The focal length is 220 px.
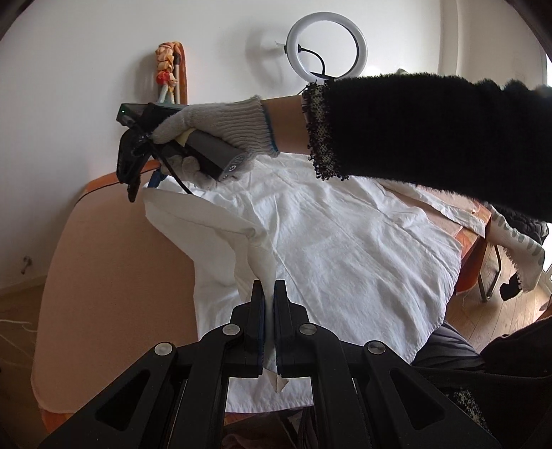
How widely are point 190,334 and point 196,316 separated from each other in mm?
21

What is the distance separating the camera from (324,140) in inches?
6.45

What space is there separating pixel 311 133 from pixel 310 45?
25.69 inches

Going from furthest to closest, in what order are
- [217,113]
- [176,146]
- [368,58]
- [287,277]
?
[368,58] > [287,277] > [176,146] > [217,113]

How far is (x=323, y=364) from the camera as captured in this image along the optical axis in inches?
2.23

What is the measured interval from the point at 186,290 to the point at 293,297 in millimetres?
121

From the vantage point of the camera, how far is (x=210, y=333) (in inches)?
2.81

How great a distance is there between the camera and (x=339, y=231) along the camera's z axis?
0.321 metres

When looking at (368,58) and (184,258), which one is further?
(368,58)

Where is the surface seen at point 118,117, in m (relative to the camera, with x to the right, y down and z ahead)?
(-0.197, -0.137, 0.199)

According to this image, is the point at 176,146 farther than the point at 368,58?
No

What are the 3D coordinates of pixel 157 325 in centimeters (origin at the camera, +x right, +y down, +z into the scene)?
(-12.5, 10.7, 18.9)

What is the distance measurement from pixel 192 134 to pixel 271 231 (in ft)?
0.564

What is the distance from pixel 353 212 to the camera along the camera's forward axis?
36.7 cm

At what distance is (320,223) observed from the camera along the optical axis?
0.335 m

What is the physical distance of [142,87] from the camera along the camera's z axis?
1.377 feet

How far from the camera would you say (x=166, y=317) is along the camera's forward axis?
199 mm

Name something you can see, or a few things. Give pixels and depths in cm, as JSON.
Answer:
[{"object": "white long-sleeved shirt", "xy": [345, 250], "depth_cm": 29.1}, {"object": "tripod", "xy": [327, 50], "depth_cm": 57.7}, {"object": "brown padded table", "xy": [113, 271], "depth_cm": 23.7}]
